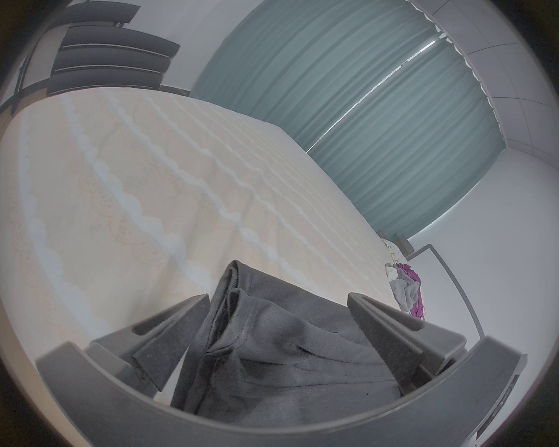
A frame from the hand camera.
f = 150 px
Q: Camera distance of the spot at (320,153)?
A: 56.4 inches.
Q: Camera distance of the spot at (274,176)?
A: 13.5 inches.
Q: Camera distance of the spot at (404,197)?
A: 56.5 inches.
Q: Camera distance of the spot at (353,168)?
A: 56.4 inches.
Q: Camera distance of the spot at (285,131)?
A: 55.3 inches.
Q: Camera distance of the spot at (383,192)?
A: 57.8 inches.
